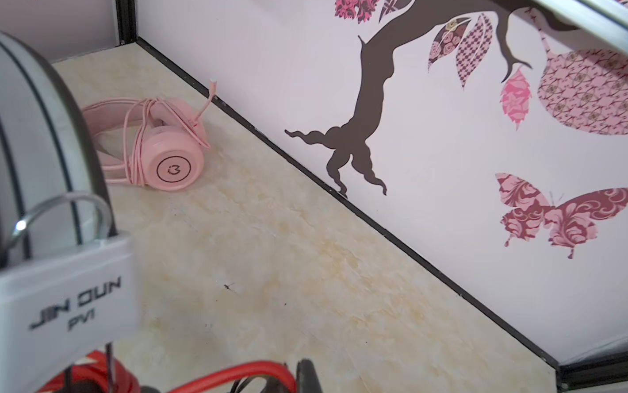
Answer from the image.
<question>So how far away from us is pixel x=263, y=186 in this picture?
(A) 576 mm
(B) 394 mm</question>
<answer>A</answer>
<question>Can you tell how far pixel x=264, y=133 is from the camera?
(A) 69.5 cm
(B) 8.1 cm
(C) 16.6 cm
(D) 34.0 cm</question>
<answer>A</answer>
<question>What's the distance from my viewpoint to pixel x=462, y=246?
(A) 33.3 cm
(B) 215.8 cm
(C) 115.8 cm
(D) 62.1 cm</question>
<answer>D</answer>
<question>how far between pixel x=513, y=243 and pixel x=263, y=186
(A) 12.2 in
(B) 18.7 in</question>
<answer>B</answer>
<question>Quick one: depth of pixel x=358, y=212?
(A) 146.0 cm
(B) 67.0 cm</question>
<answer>B</answer>
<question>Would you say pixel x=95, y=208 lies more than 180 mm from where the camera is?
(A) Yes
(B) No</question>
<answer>B</answer>
